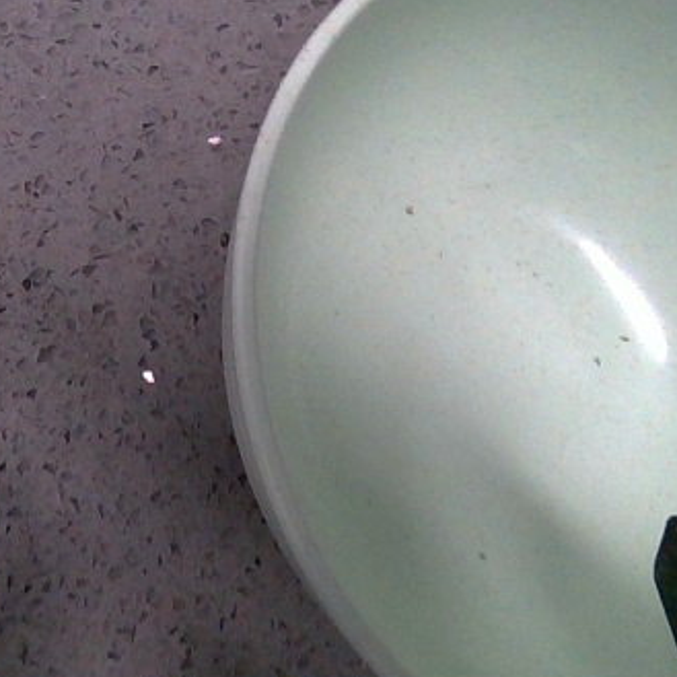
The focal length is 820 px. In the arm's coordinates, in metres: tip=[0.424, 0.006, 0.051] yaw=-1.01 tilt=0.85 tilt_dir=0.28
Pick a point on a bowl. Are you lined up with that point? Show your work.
Bowl: at (562, 258)
Where the gripper would land if lowered vertically: (301, 539)
Error right in the image: about 0.074 m
Error up in the image: about 0.063 m
Image right, in the arm's axes = (cos(yaw), sin(yaw)) = (cos(-1.01), sin(-1.01)) = (0.532, -0.847)
Image up, in the arm's axes = (-sin(yaw), cos(yaw)) = (0.847, 0.532)
Move = error right * image right + error up * image up = 0.074 * (0.532, -0.847) + 0.063 * (0.847, 0.532) = (0.093, -0.029) m
Goal = tip + move = (0.424, 0.006) + (0.093, -0.029) = (0.517, -0.023) m
Length of the move = sqrt(0.093^2 + (-0.029)^2) = 0.097 m
Lined up (within 0.02 m)? 0.097 >= 0.02, so no
